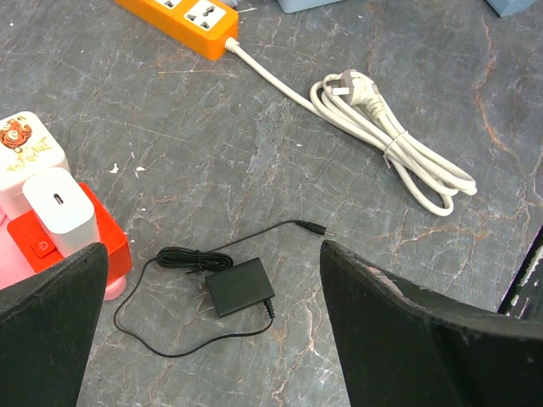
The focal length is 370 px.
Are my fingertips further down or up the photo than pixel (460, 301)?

up

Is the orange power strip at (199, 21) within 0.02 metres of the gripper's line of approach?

no

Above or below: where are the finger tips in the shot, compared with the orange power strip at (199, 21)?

below

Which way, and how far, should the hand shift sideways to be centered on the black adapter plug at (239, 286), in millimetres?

20 millimetres right

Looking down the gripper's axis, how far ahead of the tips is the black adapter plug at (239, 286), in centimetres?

about 5.6 centimetres

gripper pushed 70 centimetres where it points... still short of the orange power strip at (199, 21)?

no

